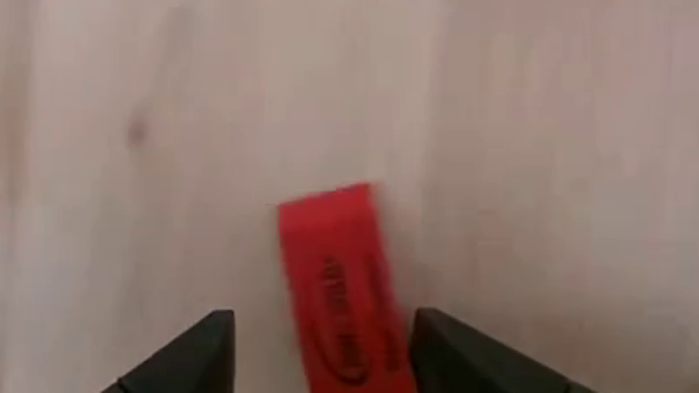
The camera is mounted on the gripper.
i need the depth for point (x=264, y=41)
Use inches.
=> ~4.8 in
i need the depth for point (x=259, y=340)
Use inches.
=> ~4.5 in
i need the depth for point (x=200, y=66)
Use inches.
=> ~4.8 in
i need the depth for point (x=68, y=64)
Use inches.
=> ~5.0 in
